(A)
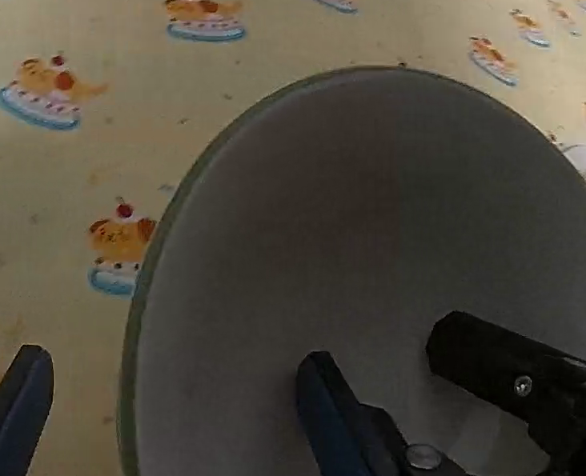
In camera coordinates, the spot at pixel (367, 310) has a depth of 0.129 meters.
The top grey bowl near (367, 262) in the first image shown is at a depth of 0.126 meters.
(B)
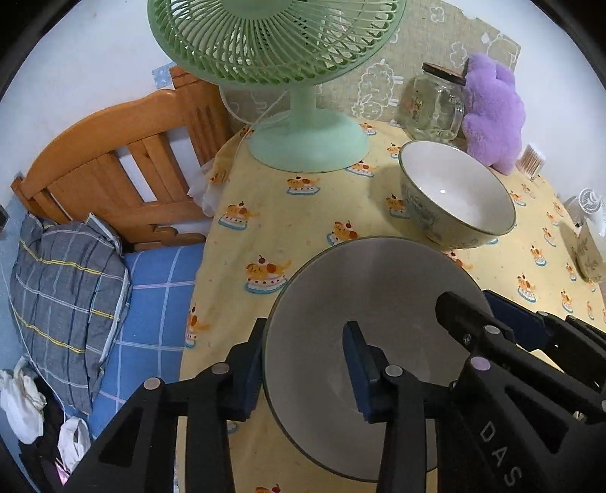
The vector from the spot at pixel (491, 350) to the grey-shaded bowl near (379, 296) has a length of 0.080 meters.
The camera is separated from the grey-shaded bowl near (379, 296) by 0.137 meters.
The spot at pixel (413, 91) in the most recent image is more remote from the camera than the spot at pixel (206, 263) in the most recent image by 0.072 meters.
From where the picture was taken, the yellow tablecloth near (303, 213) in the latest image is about 0.230 meters away.
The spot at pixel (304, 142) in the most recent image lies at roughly 0.272 meters from the camera.
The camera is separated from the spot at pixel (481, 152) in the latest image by 0.277 meters.
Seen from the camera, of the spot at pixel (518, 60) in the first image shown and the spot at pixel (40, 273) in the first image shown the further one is the spot at pixel (518, 60) in the first image shown.
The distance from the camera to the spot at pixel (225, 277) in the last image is 0.193 meters.
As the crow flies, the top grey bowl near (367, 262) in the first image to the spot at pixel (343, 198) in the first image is 0.020 meters.
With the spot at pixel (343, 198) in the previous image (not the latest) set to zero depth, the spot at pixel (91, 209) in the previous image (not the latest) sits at 0.050 meters.
